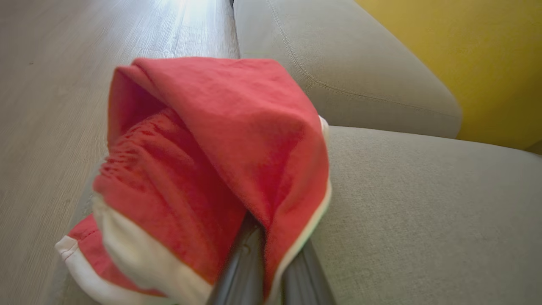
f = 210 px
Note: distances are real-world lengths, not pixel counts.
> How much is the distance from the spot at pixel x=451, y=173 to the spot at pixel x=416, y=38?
70.5 centimeters
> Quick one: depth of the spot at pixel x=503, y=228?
23.7 centimeters
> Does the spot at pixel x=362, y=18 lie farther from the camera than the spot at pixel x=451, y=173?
Yes
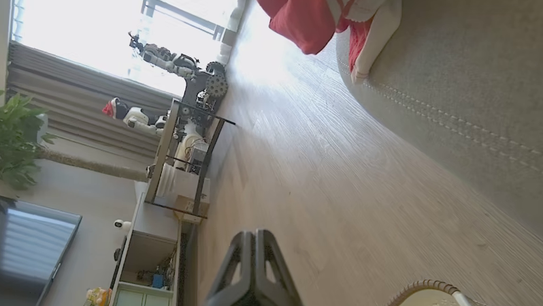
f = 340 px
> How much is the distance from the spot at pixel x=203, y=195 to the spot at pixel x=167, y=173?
32.9 centimeters
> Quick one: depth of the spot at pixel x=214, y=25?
376.5 centimeters
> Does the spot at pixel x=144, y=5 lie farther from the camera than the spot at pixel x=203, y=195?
Yes
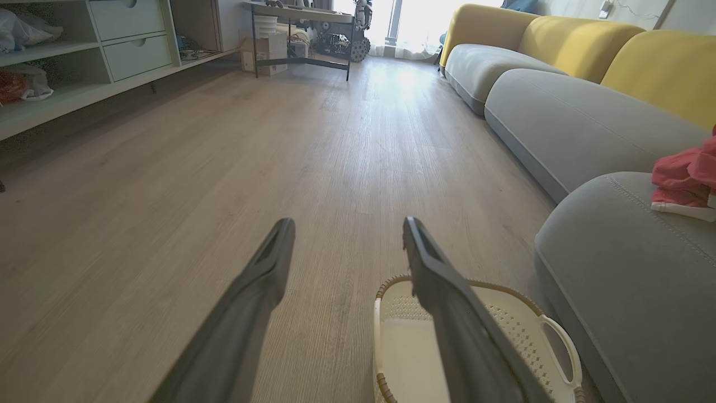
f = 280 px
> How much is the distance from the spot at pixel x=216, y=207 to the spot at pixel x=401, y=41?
356.4 centimeters
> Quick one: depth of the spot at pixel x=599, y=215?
50.1 centimeters
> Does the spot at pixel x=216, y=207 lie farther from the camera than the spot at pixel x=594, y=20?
No
